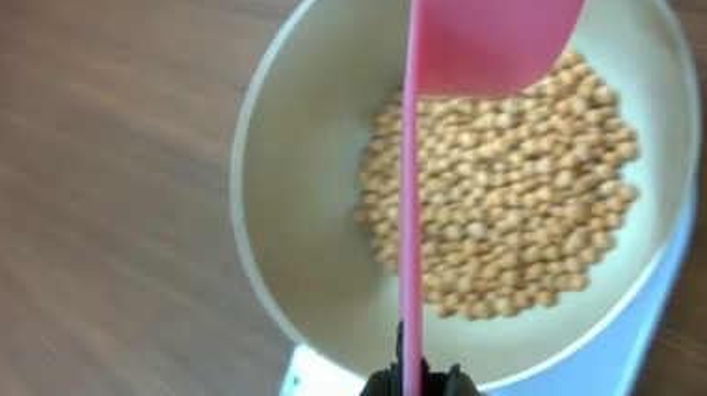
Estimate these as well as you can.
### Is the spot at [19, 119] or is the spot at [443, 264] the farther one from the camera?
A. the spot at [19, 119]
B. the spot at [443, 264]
A.

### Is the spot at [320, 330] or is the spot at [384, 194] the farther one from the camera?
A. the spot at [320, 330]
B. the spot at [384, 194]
B.

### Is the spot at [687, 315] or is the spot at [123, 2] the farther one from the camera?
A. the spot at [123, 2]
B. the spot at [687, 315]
A.

